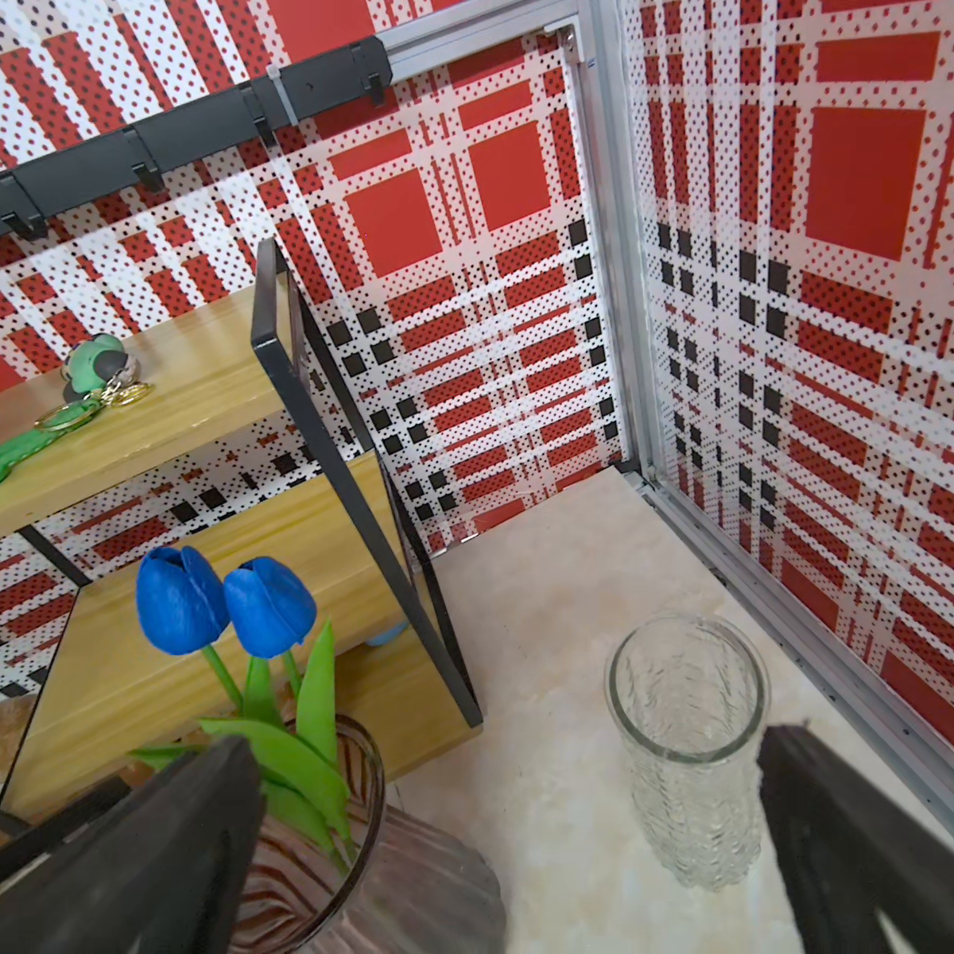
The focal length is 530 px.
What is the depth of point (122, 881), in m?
0.064
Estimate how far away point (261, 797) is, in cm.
10.0
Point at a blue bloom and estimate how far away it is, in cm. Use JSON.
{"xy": [270, 601], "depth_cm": 23.7}
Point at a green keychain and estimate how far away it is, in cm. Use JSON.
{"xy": [100, 372], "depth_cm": 31.2}
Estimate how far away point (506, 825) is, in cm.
41.9
